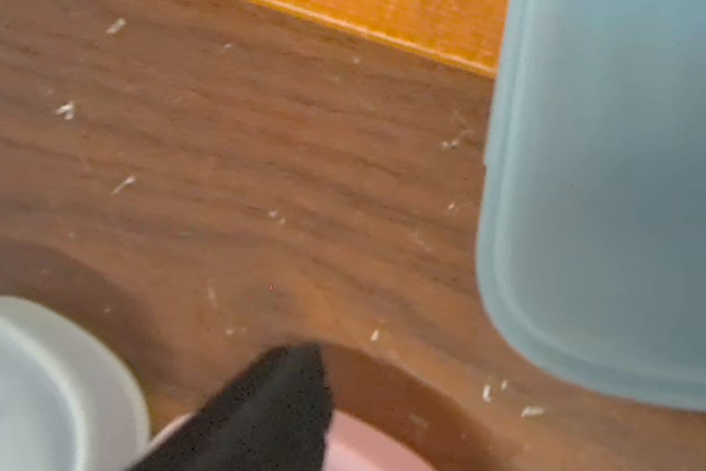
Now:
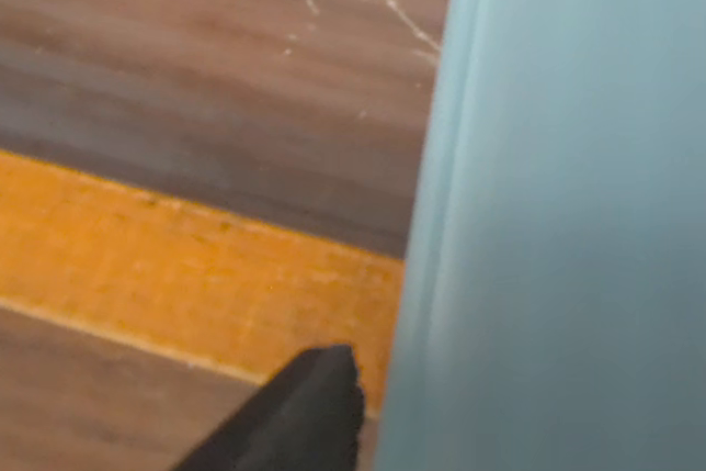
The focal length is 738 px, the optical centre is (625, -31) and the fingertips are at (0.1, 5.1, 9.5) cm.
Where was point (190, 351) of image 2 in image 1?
[355, 23]
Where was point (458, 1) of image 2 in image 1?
out of view
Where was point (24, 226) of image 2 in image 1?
out of view
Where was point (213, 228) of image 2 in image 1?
out of view
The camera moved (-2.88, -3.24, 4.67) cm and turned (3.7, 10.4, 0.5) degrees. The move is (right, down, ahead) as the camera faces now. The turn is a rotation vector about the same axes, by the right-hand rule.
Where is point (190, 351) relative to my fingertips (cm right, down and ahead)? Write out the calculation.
In image 1: (355, 23)
Lens distortion: small
Corrected for the turn = (355, 23) rotated by (-3.7, -10.4, -0.5) degrees = (188, 82)
Parallax in y = 82 - 351 = -269 px
Pixels from centre = 82 - (-31) = 113 px
Depth = (focal length * move down - pixels from centre * move ahead) / parallax = (738 * (-3.24) - 113 * 4.67) / (-269) = (-2391.12 - 527.71) / (-269) = -2918.83 / (-269) = 10.9 cm
Right of the camera ≈ -6.5 cm
Down from the camera ≈ 5.3 cm
From the fingertips = (right, down, depth) - fingertips = (-6.5, 5.3, 10.9) - (0.1, 5.1, 9.5) = (-6.6, 0.2, 1.4) cm
Would closing now pinch that exact spot? no
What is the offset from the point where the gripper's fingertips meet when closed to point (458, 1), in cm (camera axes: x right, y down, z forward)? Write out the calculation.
In image 1: out of view, so can't triangulate
Estimated depth ≈ 11.5 cm
Right of the camera = (x - centre x) * depth / focal length = (458 - 625) * 11.5 / 738 = -2.6 cm
Down from the camera = (y - centre y) * depth / focal length = (1 - (-31)) * 11.5 / 738 = 0.5 cm
From the fingertips = (right, down, depth) - fingertips = (-2.6, 0.5, 11.5) - (0.1, 5.1, 9.5) = (-2.7, -4.6, 2.0) cm
Would closing now pinch that exact spot? no
